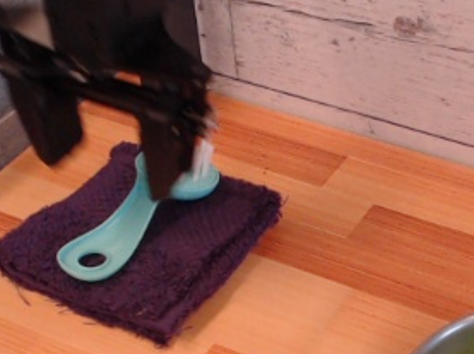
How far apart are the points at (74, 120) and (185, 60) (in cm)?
8.5
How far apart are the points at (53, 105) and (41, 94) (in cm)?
1.2
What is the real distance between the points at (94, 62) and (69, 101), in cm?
5.9
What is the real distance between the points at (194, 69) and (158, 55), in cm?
1.7
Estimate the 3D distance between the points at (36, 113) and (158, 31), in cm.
6.5
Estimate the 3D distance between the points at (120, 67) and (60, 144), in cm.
7.4
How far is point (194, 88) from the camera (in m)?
0.409
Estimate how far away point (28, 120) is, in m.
0.446
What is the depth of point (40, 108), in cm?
44.3
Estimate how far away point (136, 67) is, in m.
0.407
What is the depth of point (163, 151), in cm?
42.4
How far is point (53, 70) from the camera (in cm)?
43.4
